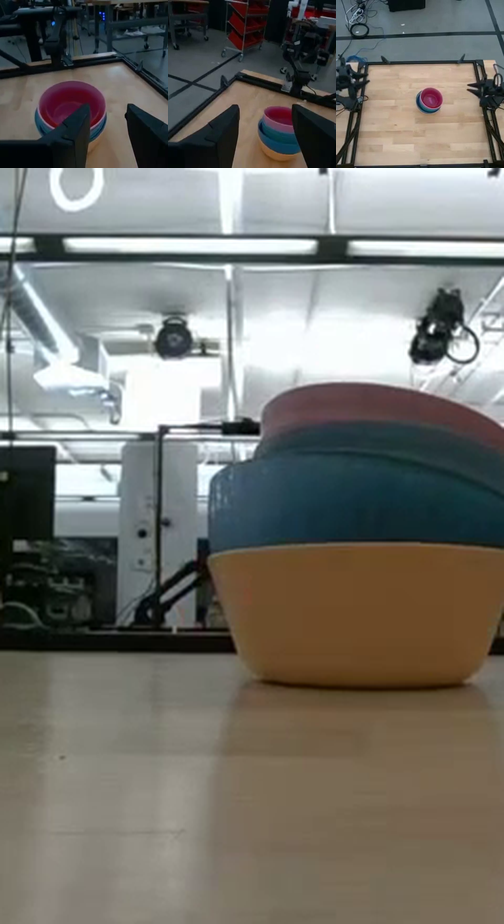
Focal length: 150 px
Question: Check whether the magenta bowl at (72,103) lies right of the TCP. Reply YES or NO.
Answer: NO

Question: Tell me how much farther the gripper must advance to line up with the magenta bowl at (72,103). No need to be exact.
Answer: 28 cm

